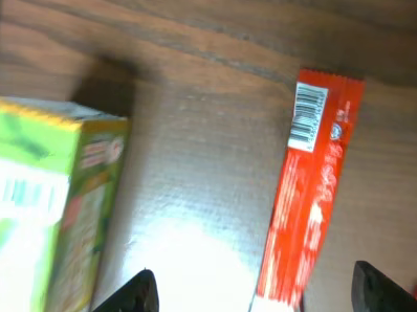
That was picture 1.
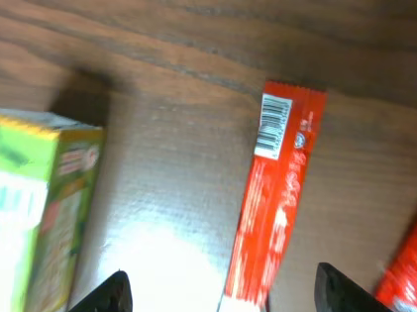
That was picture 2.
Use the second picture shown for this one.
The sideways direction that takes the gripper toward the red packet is right.
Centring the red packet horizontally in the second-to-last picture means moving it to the left.
